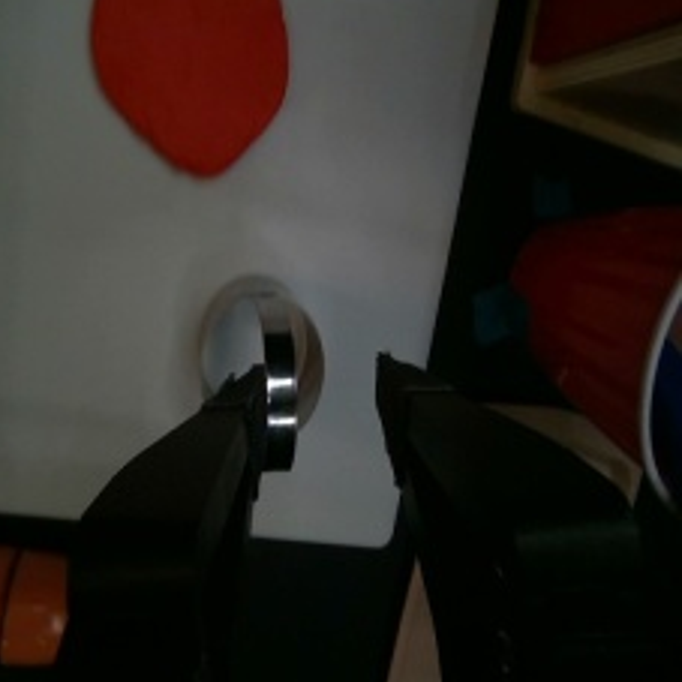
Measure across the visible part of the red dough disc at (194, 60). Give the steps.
Real span ≈ 9.0 cm
Edges: (94, 60), (286, 60)
Span in pixels = 286 - 94 = 192 px
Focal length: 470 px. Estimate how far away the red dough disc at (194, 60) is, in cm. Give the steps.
Distance from the camera = focal length · real span / span in pixels = 470 · 9.0 / 192 = 22.0 cm
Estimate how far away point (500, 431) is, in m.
0.09
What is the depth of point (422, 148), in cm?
25.7
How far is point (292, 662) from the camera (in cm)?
28.3
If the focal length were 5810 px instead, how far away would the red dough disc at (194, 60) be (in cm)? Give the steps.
Distance from the camera = focal length · real span / span in pixels = 5810 · 9.0 / 192 = 272.3 cm
